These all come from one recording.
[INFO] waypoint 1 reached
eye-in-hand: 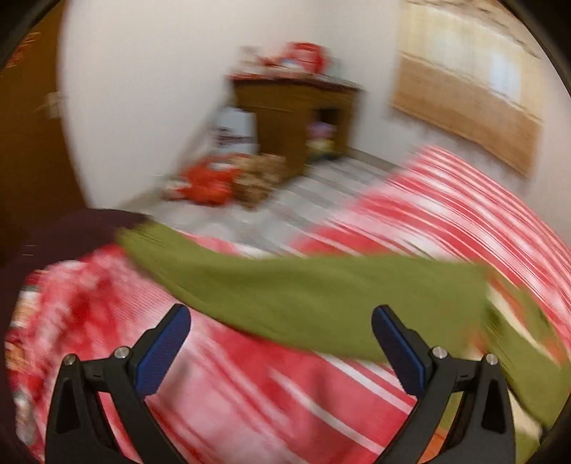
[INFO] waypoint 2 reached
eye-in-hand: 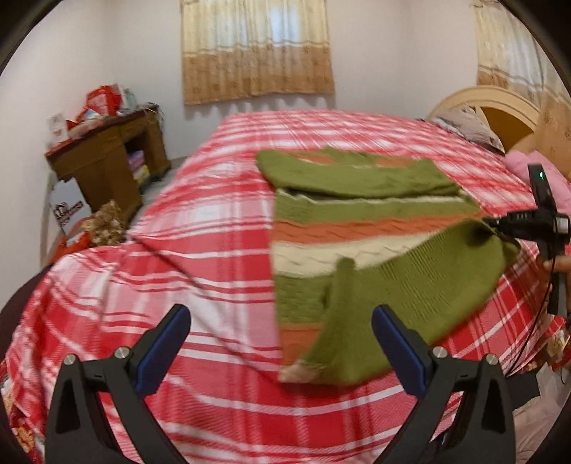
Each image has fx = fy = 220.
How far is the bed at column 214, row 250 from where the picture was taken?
~23.6 cm

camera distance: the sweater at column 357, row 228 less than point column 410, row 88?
yes

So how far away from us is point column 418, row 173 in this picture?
~38.8 cm

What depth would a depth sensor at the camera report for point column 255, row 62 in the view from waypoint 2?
~155.2 cm

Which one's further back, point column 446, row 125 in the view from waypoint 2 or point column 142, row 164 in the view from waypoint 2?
point column 142, row 164 in the view from waypoint 2

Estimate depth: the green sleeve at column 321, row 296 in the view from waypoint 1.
~19.8 cm

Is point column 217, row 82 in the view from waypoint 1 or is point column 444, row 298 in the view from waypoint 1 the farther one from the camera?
point column 217, row 82 in the view from waypoint 1

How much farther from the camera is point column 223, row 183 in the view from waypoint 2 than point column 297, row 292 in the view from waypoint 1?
15.7 cm

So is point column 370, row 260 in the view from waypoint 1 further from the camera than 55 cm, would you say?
no

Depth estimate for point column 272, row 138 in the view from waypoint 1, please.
~137.2 cm

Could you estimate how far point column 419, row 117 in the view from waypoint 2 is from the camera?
~181.6 cm

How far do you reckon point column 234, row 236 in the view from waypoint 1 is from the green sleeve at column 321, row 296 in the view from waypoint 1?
~102.1 cm

